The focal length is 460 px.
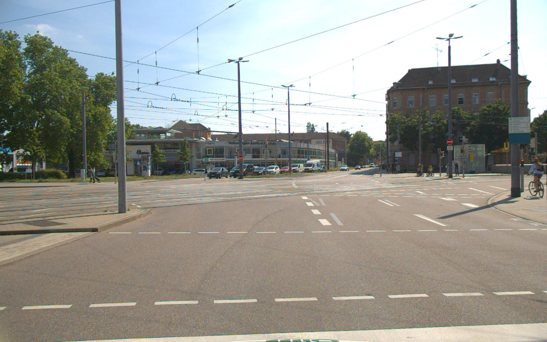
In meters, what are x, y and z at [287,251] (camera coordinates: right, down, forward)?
(0.17, 1.48, 8.59)

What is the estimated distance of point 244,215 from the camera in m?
15.0

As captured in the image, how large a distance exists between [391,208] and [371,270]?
36.3 ft

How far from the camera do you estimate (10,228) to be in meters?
11.0

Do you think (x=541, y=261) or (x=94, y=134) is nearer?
(x=541, y=261)

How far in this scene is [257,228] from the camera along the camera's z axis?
1188 centimetres

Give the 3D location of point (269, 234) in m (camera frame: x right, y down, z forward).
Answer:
(-0.20, 1.48, 10.76)

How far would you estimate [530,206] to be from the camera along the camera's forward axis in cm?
1759

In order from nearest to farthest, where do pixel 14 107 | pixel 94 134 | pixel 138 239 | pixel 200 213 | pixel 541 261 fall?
pixel 541 261
pixel 138 239
pixel 200 213
pixel 14 107
pixel 94 134

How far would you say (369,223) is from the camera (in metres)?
13.1

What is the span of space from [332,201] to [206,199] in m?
5.73

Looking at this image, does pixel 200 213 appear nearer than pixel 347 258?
No

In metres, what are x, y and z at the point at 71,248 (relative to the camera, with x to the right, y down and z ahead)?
(-3.93, 1.45, 8.77)

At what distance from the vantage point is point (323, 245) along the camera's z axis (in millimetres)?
9285

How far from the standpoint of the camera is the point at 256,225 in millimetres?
12532

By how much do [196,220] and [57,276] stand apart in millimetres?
7060

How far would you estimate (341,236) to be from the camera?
10.5 m

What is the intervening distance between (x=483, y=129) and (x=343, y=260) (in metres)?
77.6

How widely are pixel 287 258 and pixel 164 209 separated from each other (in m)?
9.88

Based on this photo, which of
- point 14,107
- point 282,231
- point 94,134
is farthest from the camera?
point 94,134

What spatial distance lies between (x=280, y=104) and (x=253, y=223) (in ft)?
60.9

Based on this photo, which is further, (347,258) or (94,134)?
(94,134)

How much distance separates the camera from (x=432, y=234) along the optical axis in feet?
36.1
